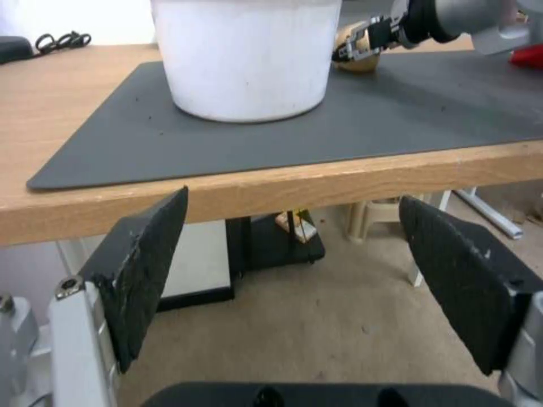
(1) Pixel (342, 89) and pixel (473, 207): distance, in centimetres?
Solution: approx. 163.4cm
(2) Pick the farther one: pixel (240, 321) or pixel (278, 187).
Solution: pixel (240, 321)
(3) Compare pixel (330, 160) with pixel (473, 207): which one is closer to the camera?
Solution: pixel (330, 160)
